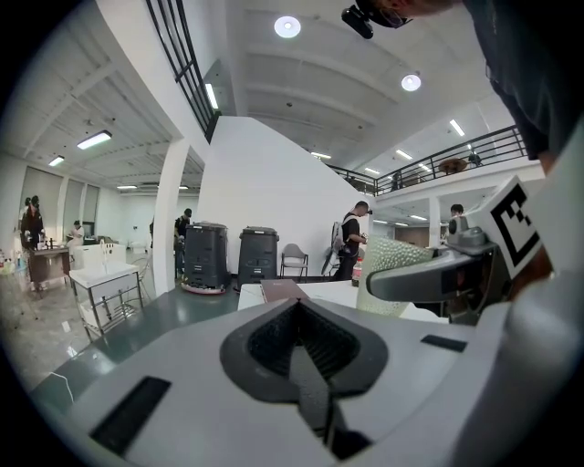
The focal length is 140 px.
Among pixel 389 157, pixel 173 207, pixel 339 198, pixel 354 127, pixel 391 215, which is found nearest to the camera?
pixel 173 207

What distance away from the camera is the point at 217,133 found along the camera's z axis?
8.014 ft

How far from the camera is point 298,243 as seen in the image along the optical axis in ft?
9.368

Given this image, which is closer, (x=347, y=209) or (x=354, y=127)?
(x=347, y=209)

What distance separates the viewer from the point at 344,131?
17.148ft

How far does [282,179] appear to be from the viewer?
109.93 inches

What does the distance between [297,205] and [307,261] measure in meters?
1.172

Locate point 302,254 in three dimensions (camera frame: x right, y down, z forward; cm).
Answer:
(17.8, 44.4, 276.0)

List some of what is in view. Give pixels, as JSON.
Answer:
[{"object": "cup", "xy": [389, 264]}]

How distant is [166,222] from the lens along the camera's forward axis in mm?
1493

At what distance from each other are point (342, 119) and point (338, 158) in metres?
3.059

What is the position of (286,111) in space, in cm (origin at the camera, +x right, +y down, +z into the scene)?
(-27.0, -488.2, 446.8)

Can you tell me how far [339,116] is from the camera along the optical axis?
4366mm

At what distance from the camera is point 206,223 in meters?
1.845

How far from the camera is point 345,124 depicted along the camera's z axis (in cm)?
476.4

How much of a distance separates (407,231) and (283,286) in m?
9.971

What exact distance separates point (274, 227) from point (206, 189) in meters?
1.574

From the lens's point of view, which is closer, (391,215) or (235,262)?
(235,262)
